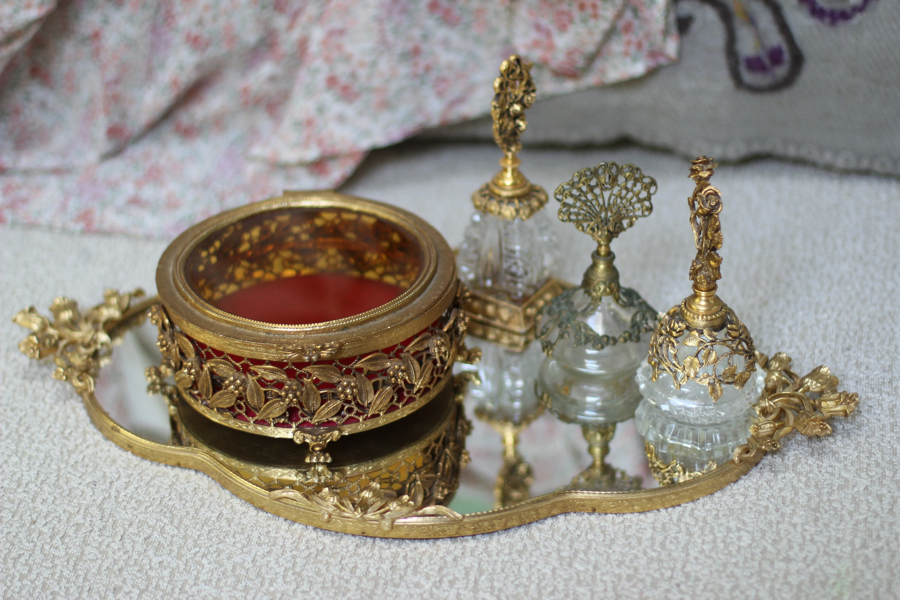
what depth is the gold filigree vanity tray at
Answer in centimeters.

72.1

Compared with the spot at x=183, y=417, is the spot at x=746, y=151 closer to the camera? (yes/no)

No.

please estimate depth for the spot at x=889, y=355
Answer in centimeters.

78.7

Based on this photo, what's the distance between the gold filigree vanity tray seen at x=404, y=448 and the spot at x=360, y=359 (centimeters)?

6.0

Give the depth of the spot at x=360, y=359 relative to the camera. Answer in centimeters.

69.0

